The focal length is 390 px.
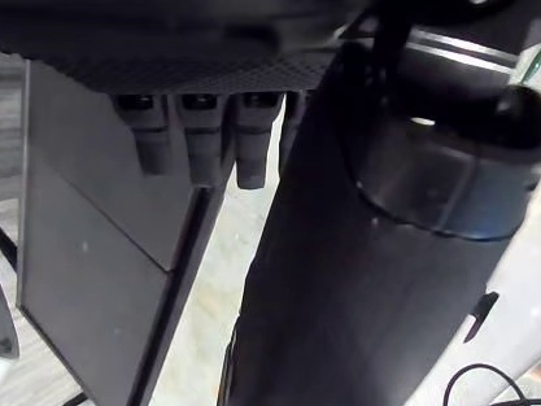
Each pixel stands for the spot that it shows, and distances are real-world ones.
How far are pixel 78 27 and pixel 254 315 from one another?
0.176 feet

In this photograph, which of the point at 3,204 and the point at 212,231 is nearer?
the point at 212,231

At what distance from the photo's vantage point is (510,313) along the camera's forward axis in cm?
71.9

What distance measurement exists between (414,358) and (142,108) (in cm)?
10.6

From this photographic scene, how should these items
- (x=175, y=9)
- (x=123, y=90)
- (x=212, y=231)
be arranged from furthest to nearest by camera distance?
(x=212, y=231) → (x=123, y=90) → (x=175, y=9)

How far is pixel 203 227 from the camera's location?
42.6 centimetres

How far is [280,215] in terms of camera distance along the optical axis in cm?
6.5

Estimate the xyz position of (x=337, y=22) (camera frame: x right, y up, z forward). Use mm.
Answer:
(9, 24, 53)

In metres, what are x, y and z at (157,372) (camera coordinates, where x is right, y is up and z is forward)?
(-0.159, -0.238, 0.546)

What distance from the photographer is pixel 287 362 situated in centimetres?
7.1

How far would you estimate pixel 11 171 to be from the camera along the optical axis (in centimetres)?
86.6

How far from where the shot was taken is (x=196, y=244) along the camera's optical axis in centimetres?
43.8

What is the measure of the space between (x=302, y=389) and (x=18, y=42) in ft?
0.240

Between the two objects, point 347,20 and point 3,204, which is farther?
point 3,204

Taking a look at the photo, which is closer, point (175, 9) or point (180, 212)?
point (175, 9)

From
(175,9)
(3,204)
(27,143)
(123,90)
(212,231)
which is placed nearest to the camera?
(175,9)

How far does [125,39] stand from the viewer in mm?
55

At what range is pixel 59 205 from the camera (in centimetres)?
59.2

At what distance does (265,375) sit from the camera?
2.93 inches

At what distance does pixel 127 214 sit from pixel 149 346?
0.191m

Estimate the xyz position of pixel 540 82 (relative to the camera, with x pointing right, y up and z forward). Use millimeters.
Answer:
(410, 184, 623)

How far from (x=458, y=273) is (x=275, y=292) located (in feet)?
0.094
